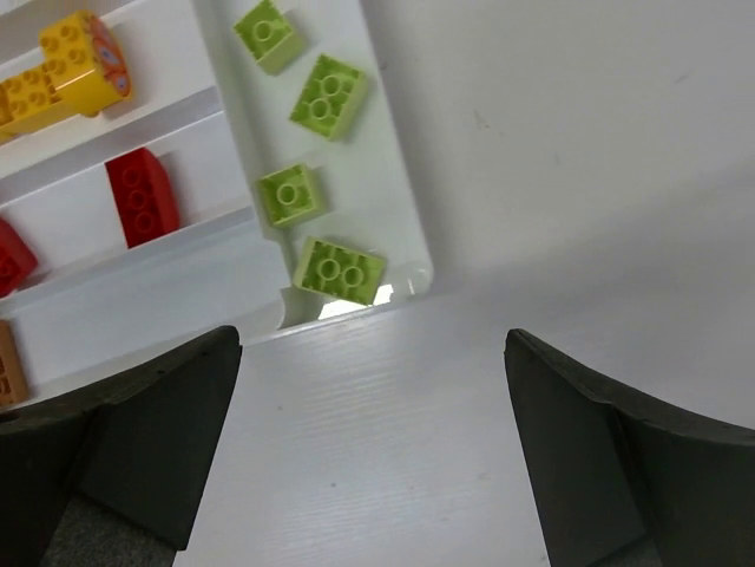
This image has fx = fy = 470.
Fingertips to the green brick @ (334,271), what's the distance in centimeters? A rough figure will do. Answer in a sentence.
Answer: Distance is 14 cm.
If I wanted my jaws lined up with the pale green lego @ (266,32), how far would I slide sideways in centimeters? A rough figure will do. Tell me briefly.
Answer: About 8 cm to the left, I think.
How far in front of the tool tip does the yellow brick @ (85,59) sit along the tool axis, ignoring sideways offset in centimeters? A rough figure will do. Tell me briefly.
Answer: Approx. 22 cm.
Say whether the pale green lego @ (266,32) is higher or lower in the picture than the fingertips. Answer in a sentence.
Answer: In the picture, the pale green lego @ (266,32) appears higher than the fingertips.
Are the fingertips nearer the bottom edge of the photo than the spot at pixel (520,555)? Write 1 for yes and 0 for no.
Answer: 0.
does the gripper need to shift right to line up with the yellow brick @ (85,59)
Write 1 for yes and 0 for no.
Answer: 0
